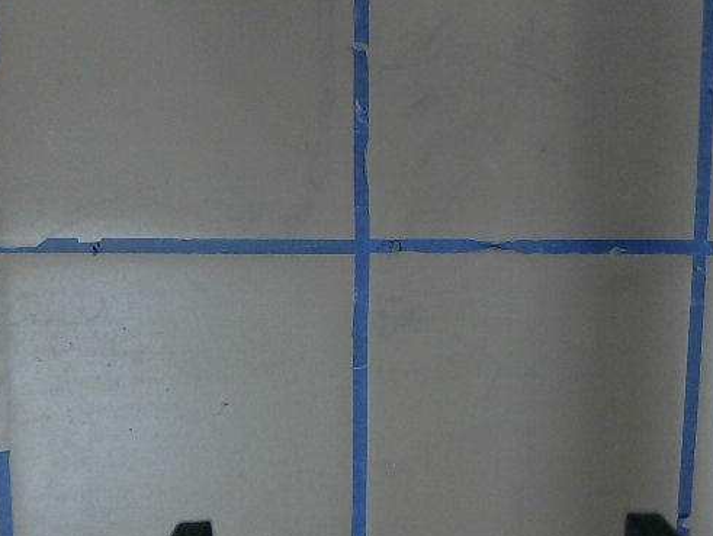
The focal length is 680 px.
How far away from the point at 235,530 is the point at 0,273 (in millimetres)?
238

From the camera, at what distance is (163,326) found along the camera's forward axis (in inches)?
18.17

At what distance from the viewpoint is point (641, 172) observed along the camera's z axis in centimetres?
46.6

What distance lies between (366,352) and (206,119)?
190 millimetres

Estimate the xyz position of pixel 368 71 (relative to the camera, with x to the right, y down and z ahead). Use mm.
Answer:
(8, -131, 455)

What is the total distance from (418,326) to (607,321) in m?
0.133

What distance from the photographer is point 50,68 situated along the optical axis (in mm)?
448

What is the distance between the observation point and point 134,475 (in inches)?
18.39

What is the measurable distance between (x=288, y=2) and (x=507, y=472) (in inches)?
14.03

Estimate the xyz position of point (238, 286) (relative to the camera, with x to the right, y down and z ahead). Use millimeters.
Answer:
(-80, 13, 462)

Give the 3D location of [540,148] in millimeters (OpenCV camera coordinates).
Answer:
(126, -81, 463)

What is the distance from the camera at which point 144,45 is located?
44.9cm

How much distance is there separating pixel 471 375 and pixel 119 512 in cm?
26.4

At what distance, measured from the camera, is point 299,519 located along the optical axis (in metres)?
0.473

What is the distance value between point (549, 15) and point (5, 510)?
50.4 cm

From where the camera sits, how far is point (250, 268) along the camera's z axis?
1.512 ft

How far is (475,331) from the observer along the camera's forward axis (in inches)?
18.48

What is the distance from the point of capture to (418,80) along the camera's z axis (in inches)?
17.99
